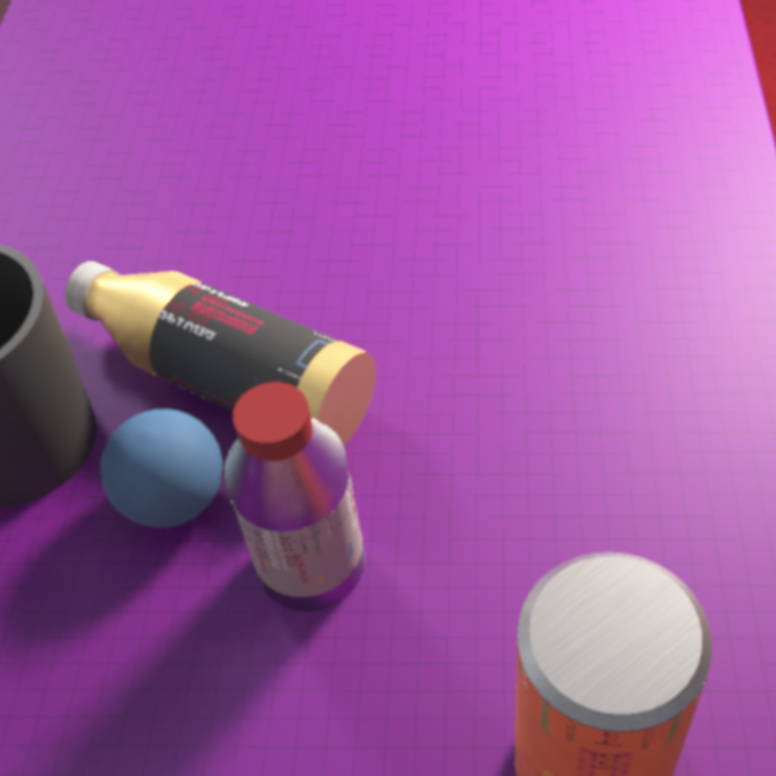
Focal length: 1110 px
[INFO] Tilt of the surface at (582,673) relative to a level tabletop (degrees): 0°
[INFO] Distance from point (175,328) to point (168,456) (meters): 0.081 metres
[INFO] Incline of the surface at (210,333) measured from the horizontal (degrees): 22°
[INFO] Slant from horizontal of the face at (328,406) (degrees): 89°
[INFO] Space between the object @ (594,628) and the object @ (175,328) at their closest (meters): 0.162 metres
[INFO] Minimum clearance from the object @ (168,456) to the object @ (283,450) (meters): 0.027 metres
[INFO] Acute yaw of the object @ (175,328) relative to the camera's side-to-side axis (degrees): 32°
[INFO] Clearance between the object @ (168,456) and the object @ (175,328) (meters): 0.020 metres
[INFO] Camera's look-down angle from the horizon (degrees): 51°
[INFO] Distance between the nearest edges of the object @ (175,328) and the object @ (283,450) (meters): 0.026 metres
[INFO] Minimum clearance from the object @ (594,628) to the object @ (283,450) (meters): 0.102 metres
